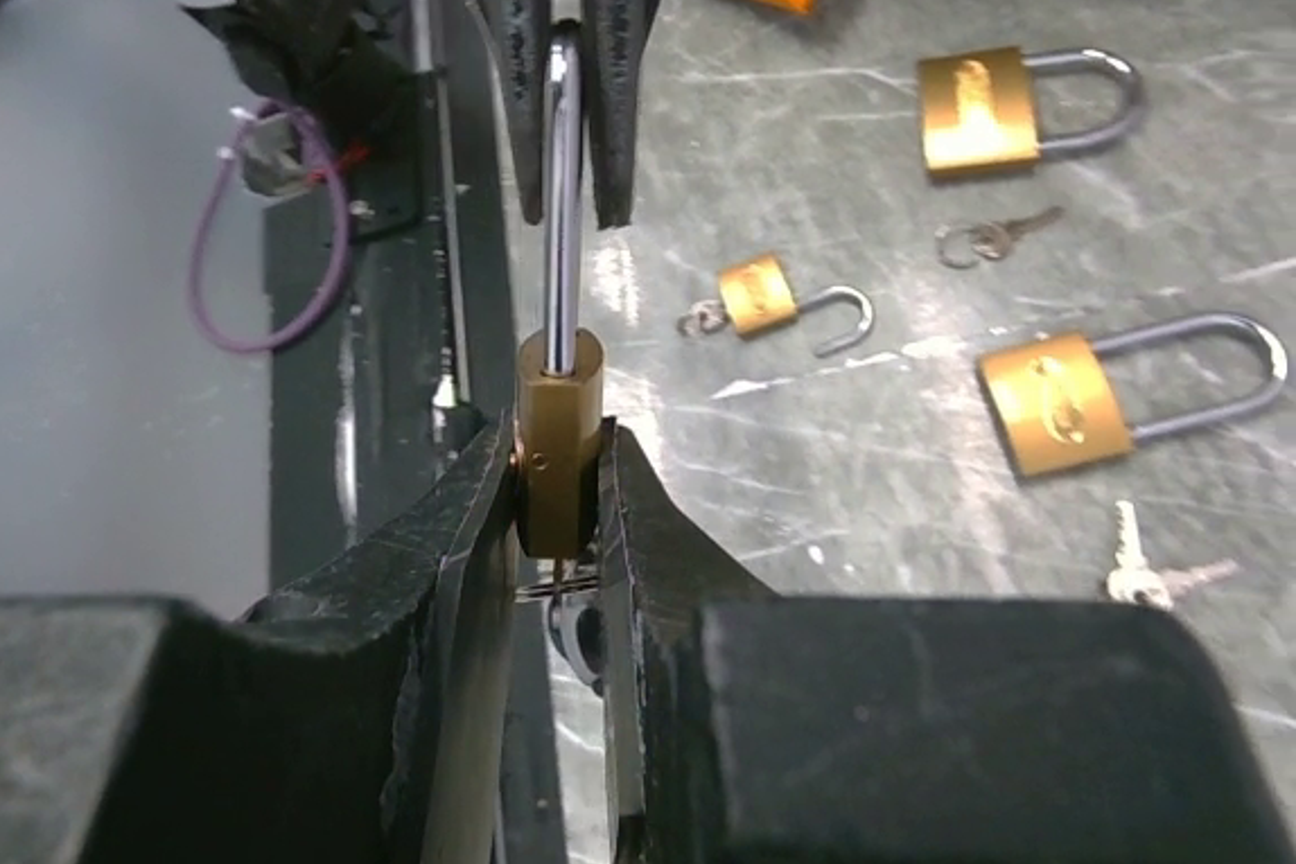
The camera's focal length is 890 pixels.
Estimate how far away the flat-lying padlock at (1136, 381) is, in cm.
38.8
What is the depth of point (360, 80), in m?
0.537
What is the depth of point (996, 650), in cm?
3.3
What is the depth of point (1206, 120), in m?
0.412
